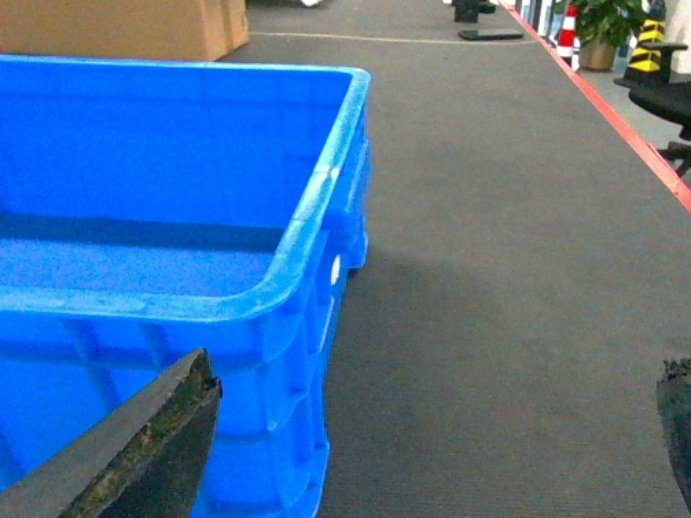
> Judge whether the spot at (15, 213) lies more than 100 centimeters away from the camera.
nope
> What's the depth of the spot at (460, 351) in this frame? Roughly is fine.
42 centimeters
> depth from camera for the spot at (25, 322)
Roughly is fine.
22 centimeters
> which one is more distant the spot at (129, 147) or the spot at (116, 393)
the spot at (129, 147)
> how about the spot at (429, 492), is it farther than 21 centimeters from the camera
yep
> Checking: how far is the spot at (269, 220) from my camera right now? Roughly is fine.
55 centimeters
